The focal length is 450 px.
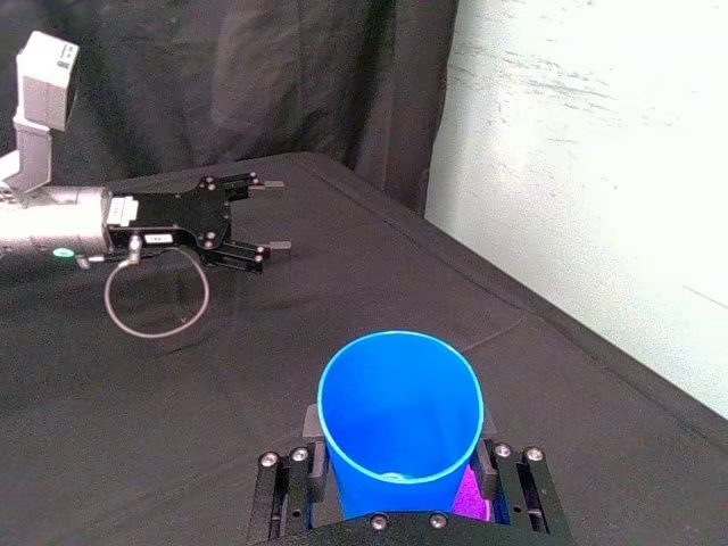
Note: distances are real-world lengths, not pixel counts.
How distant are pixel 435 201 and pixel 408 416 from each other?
90.1 centimetres

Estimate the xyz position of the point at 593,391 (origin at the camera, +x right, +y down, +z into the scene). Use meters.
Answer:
(0.198, 0.098, 0.392)

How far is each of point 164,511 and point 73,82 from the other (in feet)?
0.927

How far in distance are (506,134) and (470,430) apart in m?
0.757

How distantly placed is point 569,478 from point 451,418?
206 millimetres

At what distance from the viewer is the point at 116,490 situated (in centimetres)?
30.6

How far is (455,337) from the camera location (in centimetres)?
44.5

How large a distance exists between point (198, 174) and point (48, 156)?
1.579 feet

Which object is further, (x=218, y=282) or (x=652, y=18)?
(x=652, y=18)

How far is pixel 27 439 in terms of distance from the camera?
1.102 feet

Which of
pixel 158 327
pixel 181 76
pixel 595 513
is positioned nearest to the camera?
pixel 595 513

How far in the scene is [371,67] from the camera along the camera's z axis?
812 mm

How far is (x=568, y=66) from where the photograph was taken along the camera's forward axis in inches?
26.73

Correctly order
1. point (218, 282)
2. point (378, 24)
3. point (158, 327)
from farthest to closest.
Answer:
point (378, 24)
point (218, 282)
point (158, 327)

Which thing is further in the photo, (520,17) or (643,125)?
(520,17)

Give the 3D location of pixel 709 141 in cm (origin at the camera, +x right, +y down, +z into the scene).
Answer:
(41.9, -17.1, 54.5)

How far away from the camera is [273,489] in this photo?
0.145m

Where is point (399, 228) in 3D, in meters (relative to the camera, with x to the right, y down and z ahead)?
(0.044, -0.073, 0.630)

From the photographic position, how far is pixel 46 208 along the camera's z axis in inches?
13.39

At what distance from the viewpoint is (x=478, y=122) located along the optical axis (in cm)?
86.4

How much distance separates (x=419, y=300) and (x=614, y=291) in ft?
1.316

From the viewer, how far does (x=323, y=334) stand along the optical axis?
0.443 metres

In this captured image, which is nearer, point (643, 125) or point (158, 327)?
point (158, 327)
